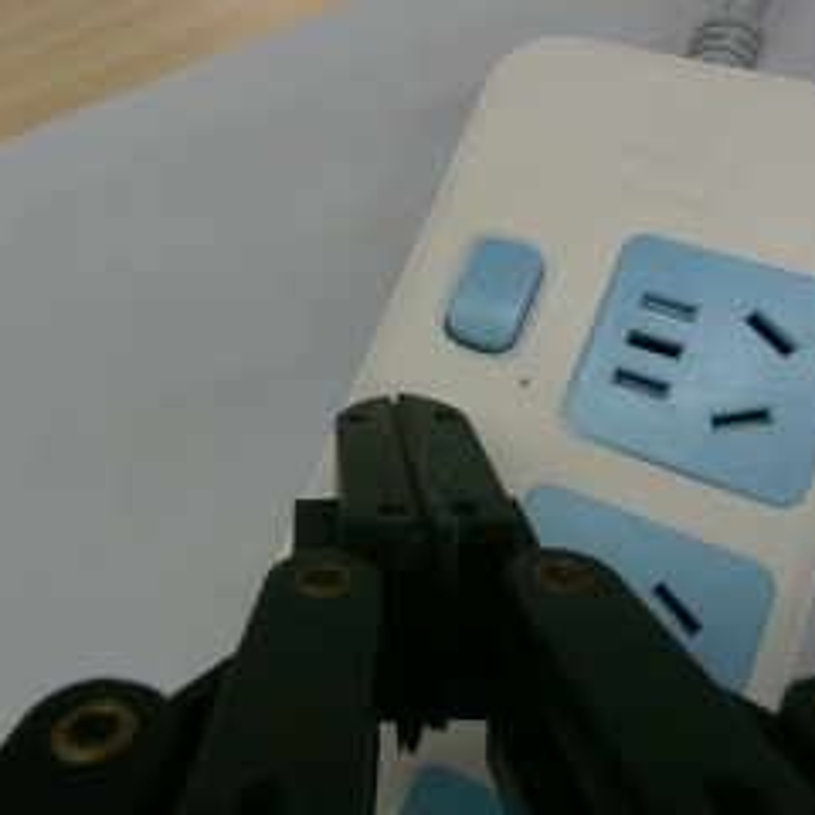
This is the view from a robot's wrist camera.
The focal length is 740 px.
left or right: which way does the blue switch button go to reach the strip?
right
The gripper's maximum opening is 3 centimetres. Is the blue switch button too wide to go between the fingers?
no
